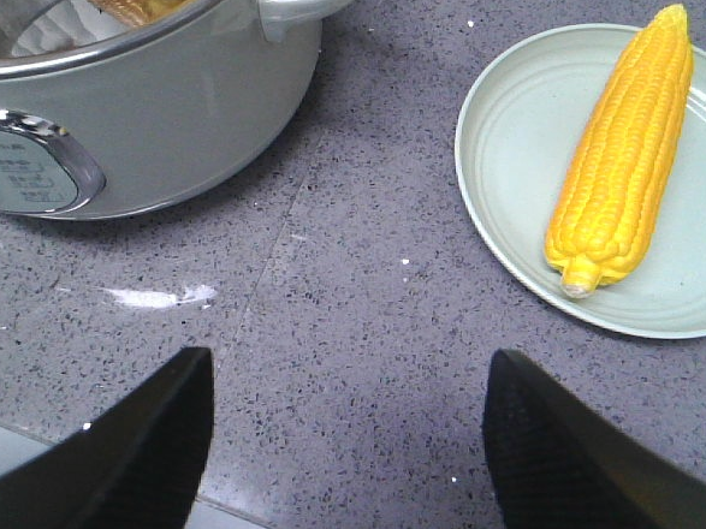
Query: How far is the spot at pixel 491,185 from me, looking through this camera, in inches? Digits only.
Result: 13.5
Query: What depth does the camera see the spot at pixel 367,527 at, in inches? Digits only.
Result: 11.3
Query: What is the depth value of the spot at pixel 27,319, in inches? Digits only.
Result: 12.4
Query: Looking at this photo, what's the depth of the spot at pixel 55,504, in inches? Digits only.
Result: 2.6
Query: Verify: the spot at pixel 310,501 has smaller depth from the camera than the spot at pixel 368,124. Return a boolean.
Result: true
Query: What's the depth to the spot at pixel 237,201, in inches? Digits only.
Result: 13.6
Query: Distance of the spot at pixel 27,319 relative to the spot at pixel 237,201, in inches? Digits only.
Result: 4.9
